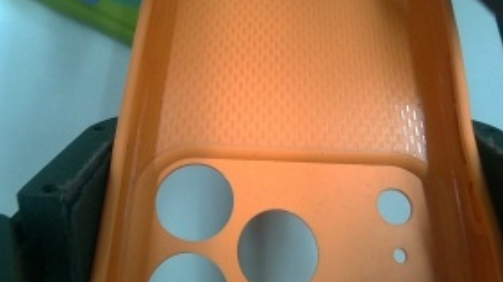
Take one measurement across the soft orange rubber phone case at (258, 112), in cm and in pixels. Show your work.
Real size ≈ 7.3 cm
Edges: (122, 112), (468, 112)
Apparent size = 468 - 122 = 346 px
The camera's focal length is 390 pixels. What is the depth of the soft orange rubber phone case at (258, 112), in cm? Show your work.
Distance = focal length · real size / apparent size = 390 · 7.3 / 346 = 8.2 cm
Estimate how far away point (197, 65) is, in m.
0.09
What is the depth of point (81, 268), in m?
0.07
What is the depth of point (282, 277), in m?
0.15
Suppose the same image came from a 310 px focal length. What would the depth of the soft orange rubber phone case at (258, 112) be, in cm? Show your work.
Distance = focal length · real size / apparent size = 310 · 7.3 / 346 = 6.5 cm
